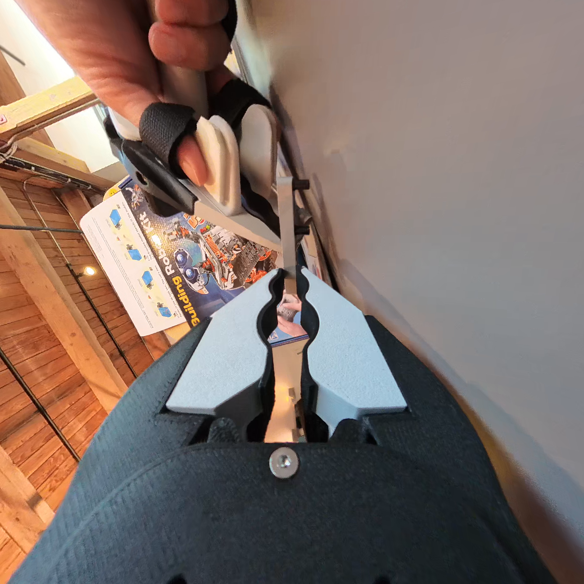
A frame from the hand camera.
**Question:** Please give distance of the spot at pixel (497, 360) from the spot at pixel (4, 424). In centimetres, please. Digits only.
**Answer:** 338.9

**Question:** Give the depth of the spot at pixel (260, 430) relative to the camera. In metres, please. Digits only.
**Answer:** 0.270

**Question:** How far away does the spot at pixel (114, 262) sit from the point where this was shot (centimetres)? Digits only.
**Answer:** 52.4

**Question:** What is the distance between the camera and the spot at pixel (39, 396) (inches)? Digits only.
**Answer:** 94.9

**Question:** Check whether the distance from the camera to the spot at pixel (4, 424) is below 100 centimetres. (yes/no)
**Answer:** no

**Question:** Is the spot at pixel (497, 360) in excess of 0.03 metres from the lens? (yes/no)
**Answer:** yes

